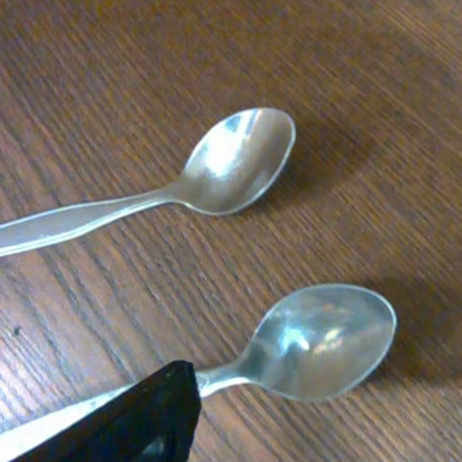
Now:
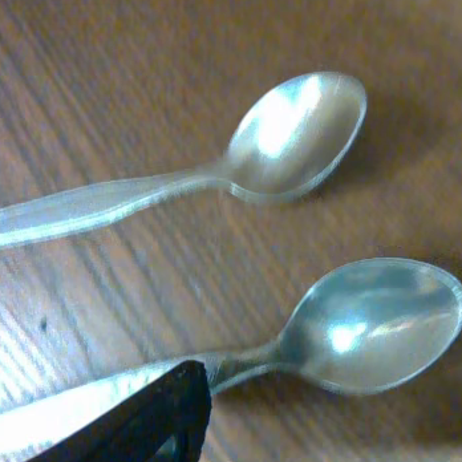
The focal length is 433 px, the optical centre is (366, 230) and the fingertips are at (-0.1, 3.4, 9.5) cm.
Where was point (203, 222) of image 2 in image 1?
[161, 235]
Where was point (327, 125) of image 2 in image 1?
[263, 152]
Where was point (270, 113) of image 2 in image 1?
[216, 143]
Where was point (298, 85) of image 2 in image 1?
[240, 120]
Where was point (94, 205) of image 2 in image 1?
[64, 224]
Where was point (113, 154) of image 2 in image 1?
[81, 179]
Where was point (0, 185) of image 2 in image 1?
out of view
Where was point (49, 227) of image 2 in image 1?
[22, 245]
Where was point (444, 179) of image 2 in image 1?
[370, 193]
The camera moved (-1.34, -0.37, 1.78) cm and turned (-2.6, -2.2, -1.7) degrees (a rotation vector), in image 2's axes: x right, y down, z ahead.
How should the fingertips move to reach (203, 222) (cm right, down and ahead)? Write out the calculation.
In image 1: (161, 235)
Lens distortion: small
With the camera's turn undone = (161, 235) rotated by (2.6, 2.2, 1.7) degrees = (181, 210)
Disparity in x = 181 − 203 = -22 px
Pixels from centre = 181 − 366 = -185 px
Depth = (focal length × move right − pixels from centre × move ahead) ÷ disparity = (433 × (-1.34) − (-185) × 1.78) ÷ (-22) = (-580.22 − (-329.3)) ÷ (-22) = -250.92 ÷ (-22) = 11.4 cm
Right of the camera = (x − centre x) × depth ÷ focal length = (203 − 366) × 11.4 ÷ 433 = -4.3 cm
Down from the camera = (y − centre y) × depth ÷ focal length = (222 − 230) × 11.4 ÷ 433 = -0.2 cm
Offset = (right, down, depth) − fingertips = (-4.3, -0.2, 11.4) − (-0.1, 3.4, 9.5) = (-4.2, -3.6, 1.9) cm
Would the fingertips close on that exact spot? no
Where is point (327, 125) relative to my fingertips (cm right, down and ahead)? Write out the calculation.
In image 1: (263, 152)
Lens distortion: small
With the camera's turn undone = (263, 152) rotated by (2.6, 2.2, 1.7) degrees = (282, 129)
Disparity in x = 282 − 327 = -45 px
Pixels from centre = 282 − 366 = -84 px
Depth = (focal length × move right − pixels from centre × move ahead) ÷ disparity = (433 × (-1.34) − (-84) × 1.78) ÷ (-45) = (-580.22 − (-149.52)) ÷ (-45) = -430.7 ÷ (-45) = 9.6 cm
Right of the camera = (x − centre x) × depth ÷ focal length = (327 − 366) × 9.6 ÷ 433 = -0.9 cm
Down from the camera = (y − centre y) × depth ÷ focal length = (125 − 230) × 9.6 ÷ 433 = -2.3 cm
Offset = (right, down, depth) − fingertips = (-0.9, -2.3, 9.6) − (-0.1, 3.4, 9.5) = (-0.8, -5.7, 0.1) cm
Would the fingertips close on that exact spot? no
